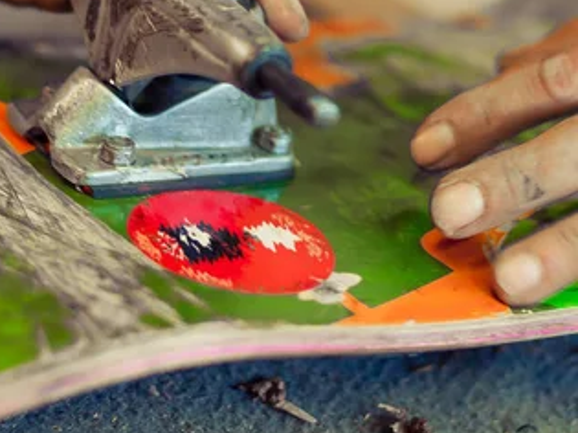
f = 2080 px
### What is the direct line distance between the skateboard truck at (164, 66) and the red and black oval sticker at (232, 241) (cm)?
approximately 4.7 cm

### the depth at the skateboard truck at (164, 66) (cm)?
approximately 52.1 cm

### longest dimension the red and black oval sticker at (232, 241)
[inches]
approximately 2.1 in

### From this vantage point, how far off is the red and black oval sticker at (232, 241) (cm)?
approximately 52.5 cm

